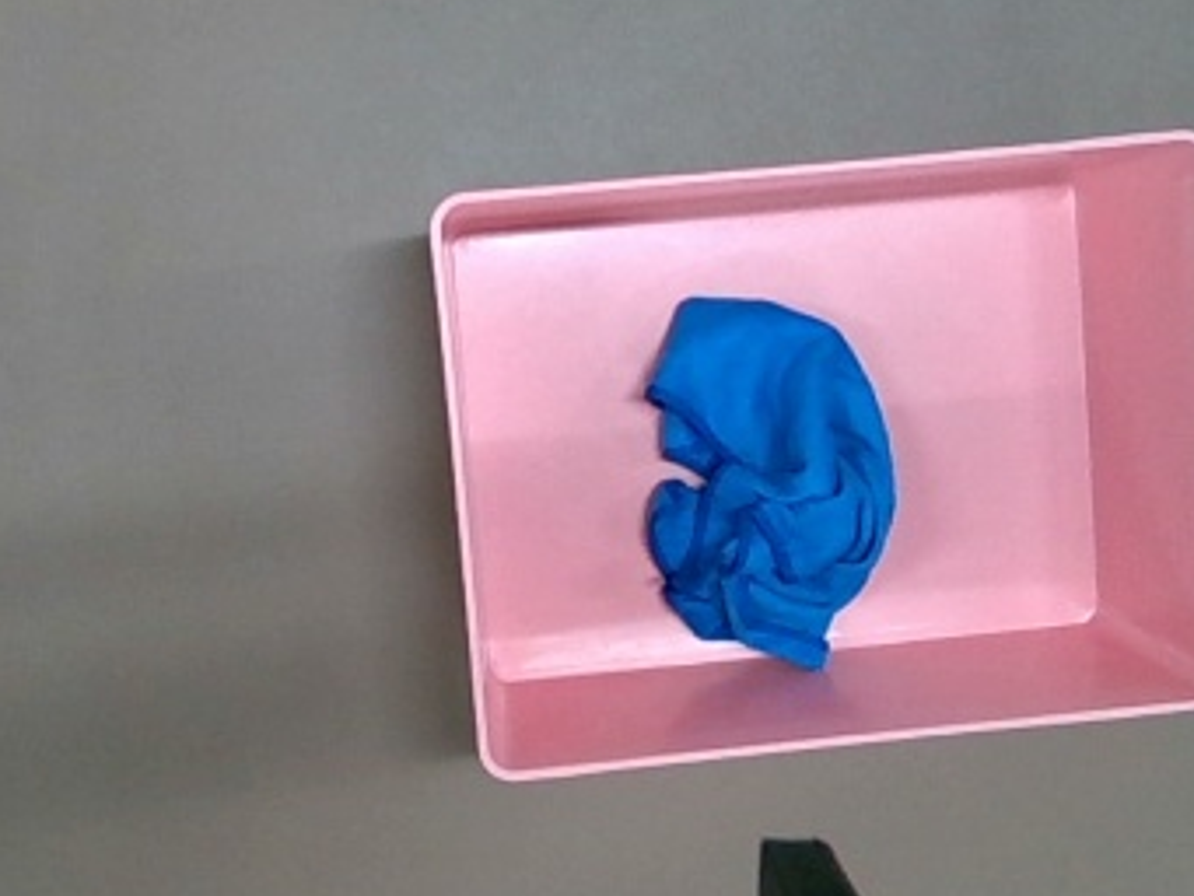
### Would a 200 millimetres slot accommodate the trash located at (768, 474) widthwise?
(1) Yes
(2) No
1

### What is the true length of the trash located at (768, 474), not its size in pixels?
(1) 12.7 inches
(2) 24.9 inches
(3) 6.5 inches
3

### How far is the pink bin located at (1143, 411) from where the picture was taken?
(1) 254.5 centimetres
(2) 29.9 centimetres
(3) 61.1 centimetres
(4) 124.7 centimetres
3

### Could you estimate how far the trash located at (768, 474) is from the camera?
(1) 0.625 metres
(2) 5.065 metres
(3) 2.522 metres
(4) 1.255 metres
1

